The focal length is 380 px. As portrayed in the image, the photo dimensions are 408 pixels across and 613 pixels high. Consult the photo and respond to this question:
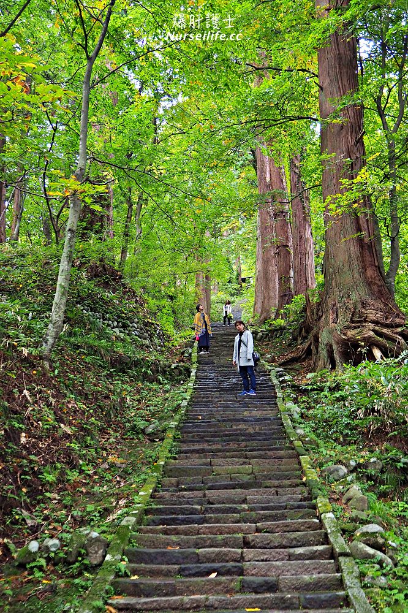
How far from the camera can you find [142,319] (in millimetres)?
13578

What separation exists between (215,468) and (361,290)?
4926 mm

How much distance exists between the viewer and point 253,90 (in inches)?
363

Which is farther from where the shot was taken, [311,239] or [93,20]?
[311,239]

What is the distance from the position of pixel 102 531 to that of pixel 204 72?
8536 mm

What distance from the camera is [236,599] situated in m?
3.55

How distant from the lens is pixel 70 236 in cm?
713

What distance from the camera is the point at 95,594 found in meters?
3.62

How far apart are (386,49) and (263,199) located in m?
5.14

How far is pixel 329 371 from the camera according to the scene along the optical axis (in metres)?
8.67

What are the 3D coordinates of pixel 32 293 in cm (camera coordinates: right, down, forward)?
(-405, -30, 897)

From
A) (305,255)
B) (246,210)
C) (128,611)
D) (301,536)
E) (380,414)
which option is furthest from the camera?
(305,255)

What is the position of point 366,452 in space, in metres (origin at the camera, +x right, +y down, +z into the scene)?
(2.48, 2.23, 5.80)

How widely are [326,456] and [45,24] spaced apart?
14.3m

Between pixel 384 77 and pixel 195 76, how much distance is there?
4.08m

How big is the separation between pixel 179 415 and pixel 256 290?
47.4ft

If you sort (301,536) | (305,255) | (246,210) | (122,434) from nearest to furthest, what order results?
(301,536), (122,434), (246,210), (305,255)

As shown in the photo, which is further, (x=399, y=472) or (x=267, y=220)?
(x=267, y=220)

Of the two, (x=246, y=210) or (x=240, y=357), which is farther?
(x=246, y=210)

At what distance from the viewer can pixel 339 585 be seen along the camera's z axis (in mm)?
3693

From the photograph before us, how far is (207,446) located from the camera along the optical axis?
279 inches

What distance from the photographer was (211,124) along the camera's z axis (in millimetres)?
10234

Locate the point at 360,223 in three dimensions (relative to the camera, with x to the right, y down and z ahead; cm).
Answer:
(356, -189, 865)
